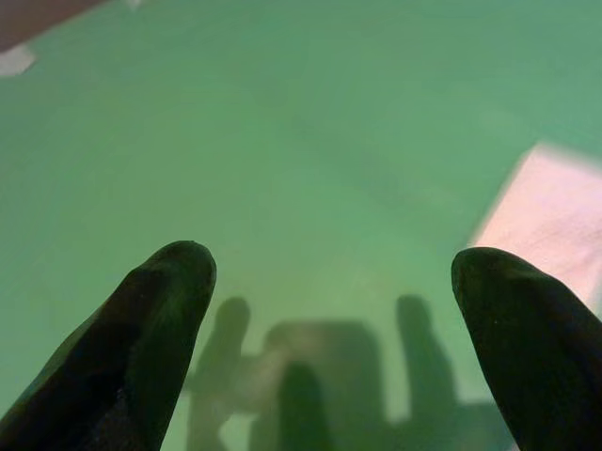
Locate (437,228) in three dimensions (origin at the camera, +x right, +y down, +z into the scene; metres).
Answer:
(0.070, 0.002, 0.202)

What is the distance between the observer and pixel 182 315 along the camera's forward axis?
0.265 feet

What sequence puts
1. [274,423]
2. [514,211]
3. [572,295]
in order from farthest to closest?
[514,211] > [274,423] > [572,295]

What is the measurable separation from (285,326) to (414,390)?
6.6 centimetres

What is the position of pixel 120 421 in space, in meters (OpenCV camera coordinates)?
(-0.028, 0.030, 0.058)

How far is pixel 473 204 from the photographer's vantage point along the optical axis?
0.206 metres

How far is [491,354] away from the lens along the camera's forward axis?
8.4 cm

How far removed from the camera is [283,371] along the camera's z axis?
0.587 feet

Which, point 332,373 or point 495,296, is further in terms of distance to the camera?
point 332,373

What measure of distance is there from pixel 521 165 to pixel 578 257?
5.9 centimetres

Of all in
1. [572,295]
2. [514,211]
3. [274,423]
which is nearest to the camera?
[572,295]

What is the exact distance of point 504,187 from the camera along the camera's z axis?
0.208 meters

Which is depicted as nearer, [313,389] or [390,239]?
[313,389]

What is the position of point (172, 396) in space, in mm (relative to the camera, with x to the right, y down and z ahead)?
(-28, 36, 78)

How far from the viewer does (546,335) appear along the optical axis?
66mm

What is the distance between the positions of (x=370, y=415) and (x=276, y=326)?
6.0 cm

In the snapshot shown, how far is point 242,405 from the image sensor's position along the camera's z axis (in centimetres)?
17.4

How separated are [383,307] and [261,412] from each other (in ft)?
0.245

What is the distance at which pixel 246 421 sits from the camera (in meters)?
0.170

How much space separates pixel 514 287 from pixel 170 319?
6.9cm

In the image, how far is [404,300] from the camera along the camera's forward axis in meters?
0.187

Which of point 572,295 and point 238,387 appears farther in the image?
point 238,387

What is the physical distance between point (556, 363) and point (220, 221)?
0.192m
